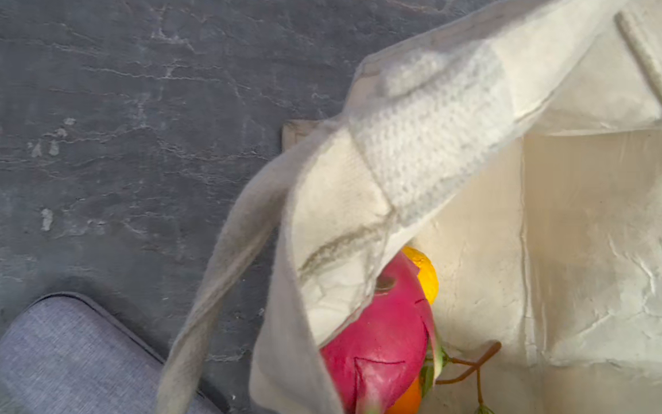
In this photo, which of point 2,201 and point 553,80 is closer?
point 553,80

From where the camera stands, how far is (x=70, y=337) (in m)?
0.227

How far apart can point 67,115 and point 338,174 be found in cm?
27.8

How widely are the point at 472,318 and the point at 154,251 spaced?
0.258 m

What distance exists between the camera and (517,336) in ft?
1.011

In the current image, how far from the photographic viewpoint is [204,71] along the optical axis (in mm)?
331

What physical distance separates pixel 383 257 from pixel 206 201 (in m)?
0.236

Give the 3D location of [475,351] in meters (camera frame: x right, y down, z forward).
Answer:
(0.120, 0.112, 0.312)

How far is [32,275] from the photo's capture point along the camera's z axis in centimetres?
25.5

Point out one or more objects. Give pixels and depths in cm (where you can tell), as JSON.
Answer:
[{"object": "leafy orange", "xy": [405, 405]}, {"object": "grey case", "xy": [112, 396], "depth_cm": 23.1}, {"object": "magenta dragon fruit", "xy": [374, 350]}]

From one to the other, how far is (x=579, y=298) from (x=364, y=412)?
0.182 m

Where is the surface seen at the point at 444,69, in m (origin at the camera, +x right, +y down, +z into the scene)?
(0.025, -0.028, 0.088)

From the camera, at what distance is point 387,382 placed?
20.6 centimetres

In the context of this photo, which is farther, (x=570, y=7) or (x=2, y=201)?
(x=2, y=201)

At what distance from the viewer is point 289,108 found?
1.166 feet

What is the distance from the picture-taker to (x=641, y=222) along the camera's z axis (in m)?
0.236

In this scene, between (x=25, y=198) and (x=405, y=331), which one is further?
(x=25, y=198)

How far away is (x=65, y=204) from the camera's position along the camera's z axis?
272 mm
